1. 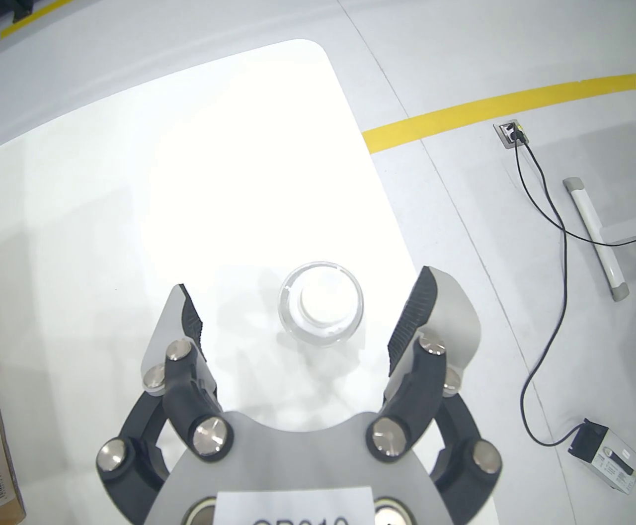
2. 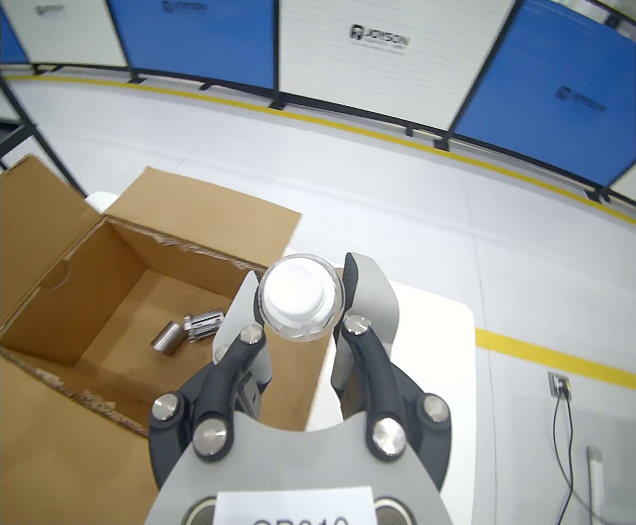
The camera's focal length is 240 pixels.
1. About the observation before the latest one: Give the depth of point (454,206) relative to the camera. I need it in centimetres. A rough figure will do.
roughly 84 cm
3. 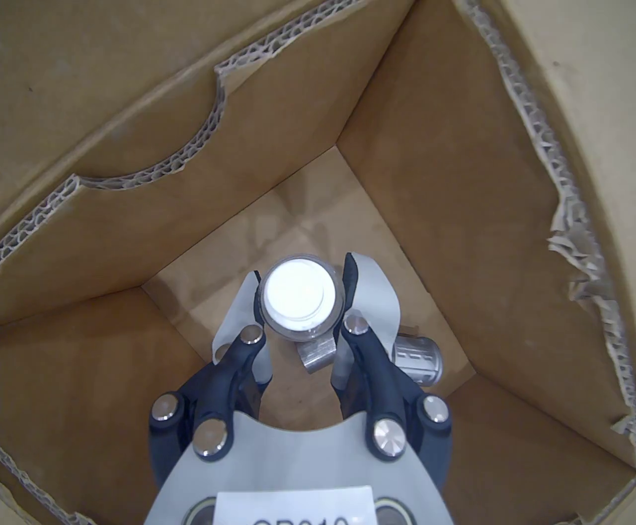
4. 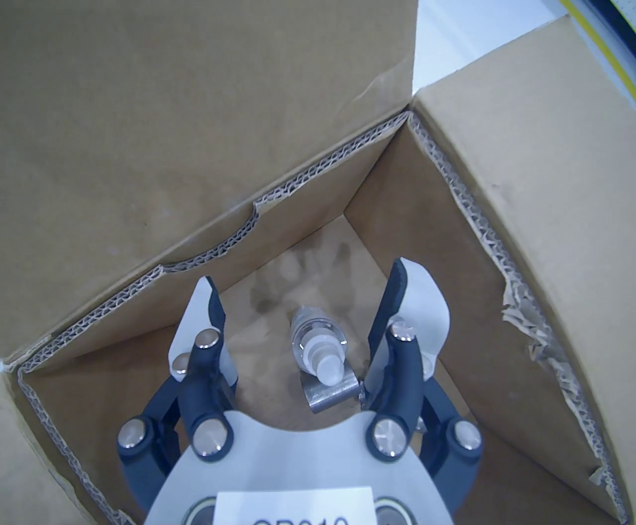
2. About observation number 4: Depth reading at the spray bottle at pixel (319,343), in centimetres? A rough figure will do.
roughly 15 cm
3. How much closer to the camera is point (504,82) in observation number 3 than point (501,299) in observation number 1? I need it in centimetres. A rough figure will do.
68 cm
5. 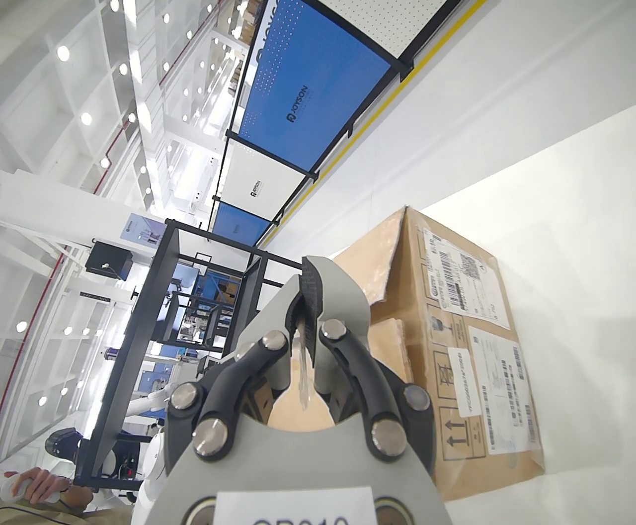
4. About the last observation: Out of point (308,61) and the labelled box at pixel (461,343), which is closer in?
the labelled box at pixel (461,343)
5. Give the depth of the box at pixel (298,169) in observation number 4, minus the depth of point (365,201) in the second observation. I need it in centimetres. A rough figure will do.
-145 cm
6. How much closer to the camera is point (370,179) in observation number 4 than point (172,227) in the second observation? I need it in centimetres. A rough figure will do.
18 cm
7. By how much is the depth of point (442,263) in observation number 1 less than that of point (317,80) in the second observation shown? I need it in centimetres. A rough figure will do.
111 cm
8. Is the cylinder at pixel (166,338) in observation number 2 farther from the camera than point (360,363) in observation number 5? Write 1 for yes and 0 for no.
1
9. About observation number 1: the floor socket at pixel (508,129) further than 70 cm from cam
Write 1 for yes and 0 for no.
1
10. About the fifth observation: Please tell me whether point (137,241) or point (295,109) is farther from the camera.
point (137,241)
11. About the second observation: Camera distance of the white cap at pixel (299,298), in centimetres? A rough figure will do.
roughly 10 cm
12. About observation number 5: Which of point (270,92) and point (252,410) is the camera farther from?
point (270,92)
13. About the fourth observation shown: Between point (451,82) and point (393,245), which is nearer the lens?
point (451,82)
